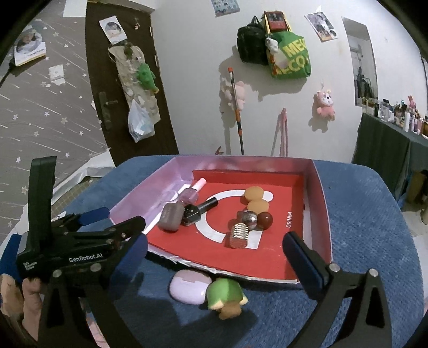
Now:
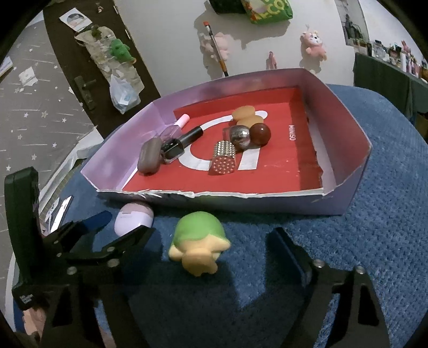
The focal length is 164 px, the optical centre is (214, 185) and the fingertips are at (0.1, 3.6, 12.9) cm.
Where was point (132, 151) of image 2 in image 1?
[151, 201]
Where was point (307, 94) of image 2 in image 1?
[308, 182]
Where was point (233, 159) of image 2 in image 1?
[244, 242]
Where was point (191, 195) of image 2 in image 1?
[214, 271]
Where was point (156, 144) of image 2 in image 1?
[179, 210]
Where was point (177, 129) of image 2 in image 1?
[195, 194]
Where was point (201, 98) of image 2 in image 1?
[219, 167]
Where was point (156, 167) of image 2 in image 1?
[177, 228]
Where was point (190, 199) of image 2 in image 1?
[213, 272]
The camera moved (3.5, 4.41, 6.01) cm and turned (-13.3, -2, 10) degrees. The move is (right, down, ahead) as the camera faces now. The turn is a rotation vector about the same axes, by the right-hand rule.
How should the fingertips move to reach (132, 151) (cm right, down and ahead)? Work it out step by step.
In image 1: (151, 201)
Lens distortion: too large to triangulate
Depth by eye ≈ 28.1 cm
Right of the camera ≈ -15.7 cm
Down from the camera ≈ -6.7 cm
From the fingertips = (right, down, depth) - fingertips = (-15.7, -6.7, 28.1) - (0.1, 3.6, 12.9) = (-15.8, -10.3, 15.2) cm
Between the fingers? no
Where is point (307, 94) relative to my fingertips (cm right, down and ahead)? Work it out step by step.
In image 1: (308, 182)
Lens distortion: too large to triangulate
Depth by eye ≈ 20.2 cm
Right of the camera ≈ 14.9 cm
Down from the camera ≈ -14.7 cm
From the fingertips = (right, down, depth) - fingertips = (14.9, -14.7, 20.2) - (0.1, 3.6, 12.9) = (14.8, -18.3, 7.3) cm
Between the fingers? no
